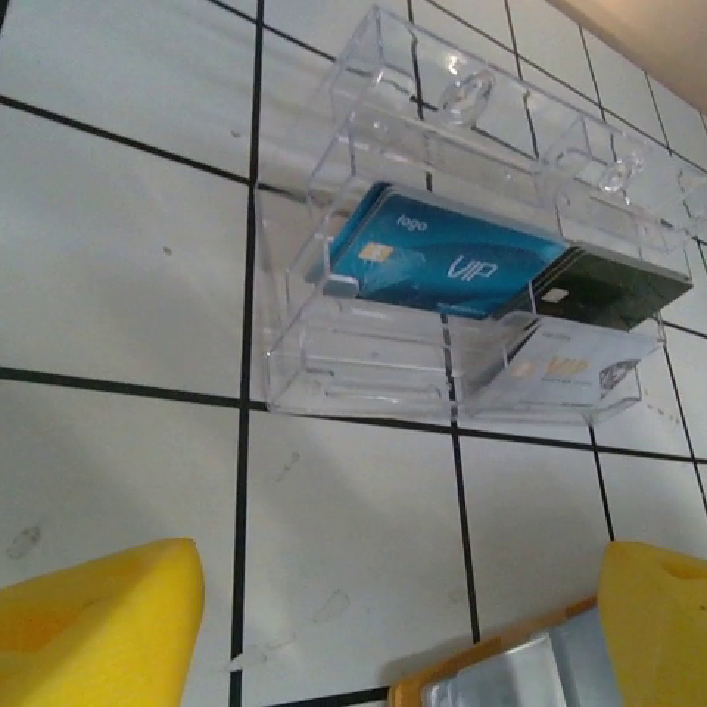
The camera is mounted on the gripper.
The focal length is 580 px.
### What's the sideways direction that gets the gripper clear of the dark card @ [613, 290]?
left

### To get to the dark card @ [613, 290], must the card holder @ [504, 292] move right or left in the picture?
right

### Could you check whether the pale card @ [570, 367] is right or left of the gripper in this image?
right

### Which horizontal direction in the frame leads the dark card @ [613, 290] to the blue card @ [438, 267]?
left

